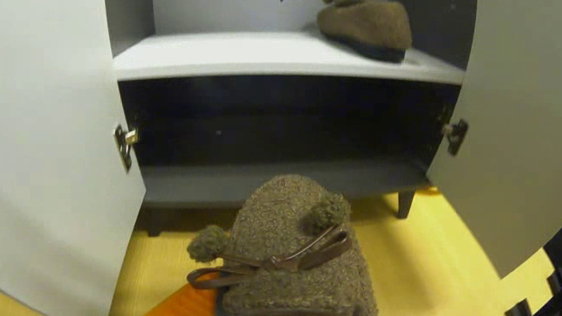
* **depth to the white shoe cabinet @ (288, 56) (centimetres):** 30.6
